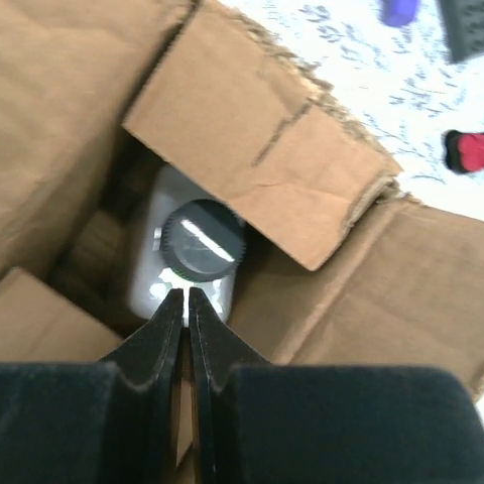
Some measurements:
left or right for the purple marker at pixel column 394, row 17
[A] left [B] right
[B] right
how far ahead along the gripper direction is the purple marker at pixel column 394, row 17
[A] 24.8 inches [B] 12.1 inches
[B] 12.1 inches
